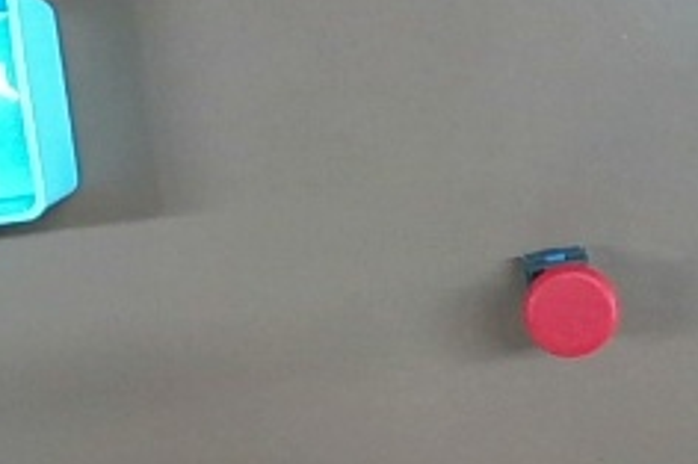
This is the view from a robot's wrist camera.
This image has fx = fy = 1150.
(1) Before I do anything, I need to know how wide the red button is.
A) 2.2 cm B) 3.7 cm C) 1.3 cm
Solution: B
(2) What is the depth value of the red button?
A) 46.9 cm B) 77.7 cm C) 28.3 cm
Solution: A
